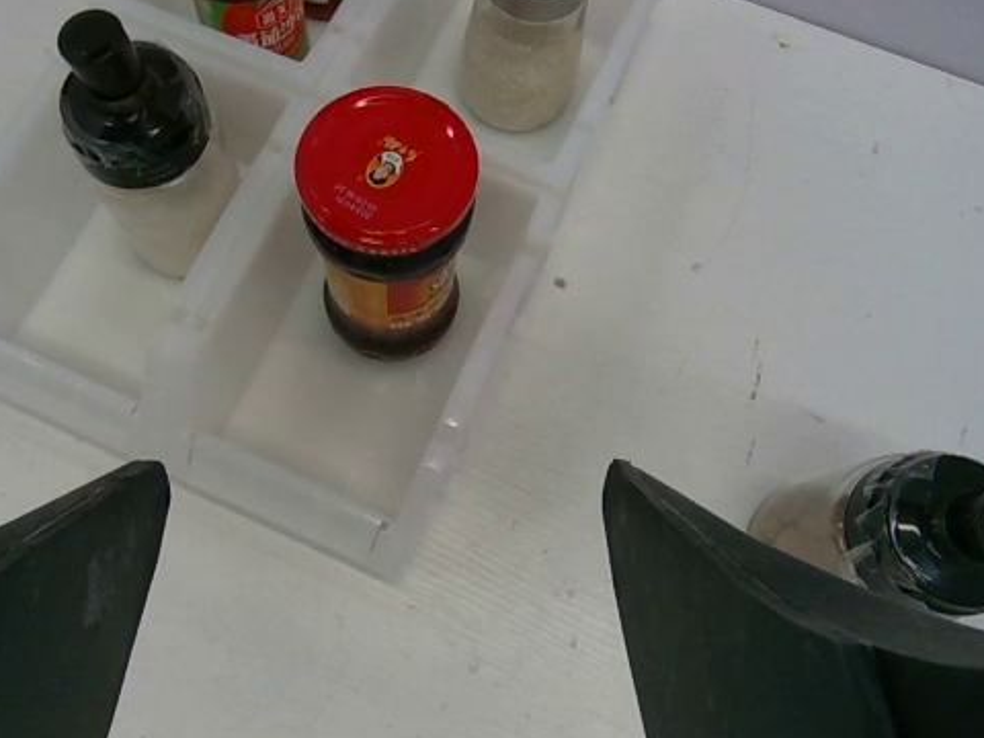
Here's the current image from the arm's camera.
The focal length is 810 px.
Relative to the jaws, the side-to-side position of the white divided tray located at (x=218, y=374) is 87 millimetres to the left.
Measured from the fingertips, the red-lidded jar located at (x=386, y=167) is 168 millimetres away.
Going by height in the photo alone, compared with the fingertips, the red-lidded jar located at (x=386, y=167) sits higher.
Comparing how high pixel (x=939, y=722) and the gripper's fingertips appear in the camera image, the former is lower.
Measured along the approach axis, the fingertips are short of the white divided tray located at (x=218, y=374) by 162 millimetres.
